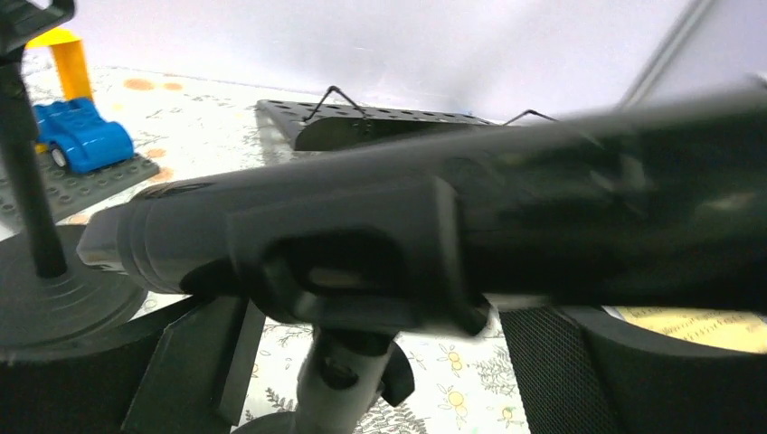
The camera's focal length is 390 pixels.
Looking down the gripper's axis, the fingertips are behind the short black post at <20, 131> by 8.3 cm.
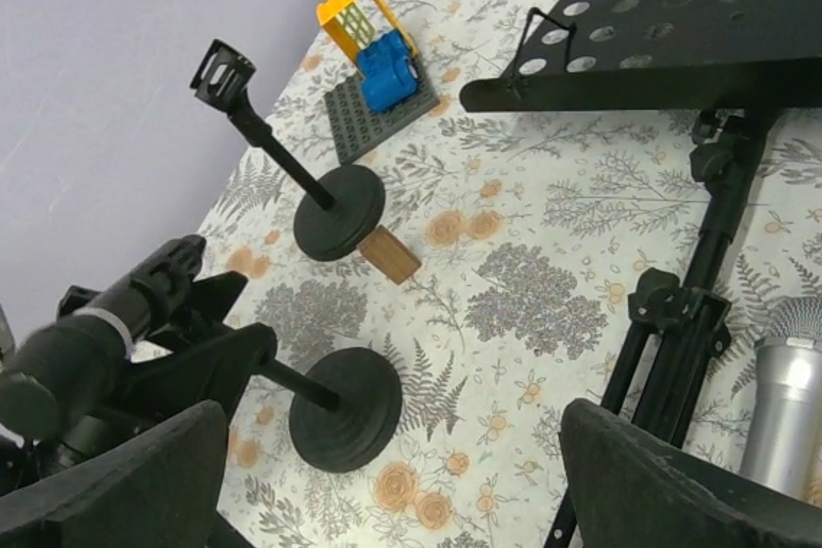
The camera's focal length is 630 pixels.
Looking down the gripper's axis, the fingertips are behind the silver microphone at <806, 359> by 12.5 cm.
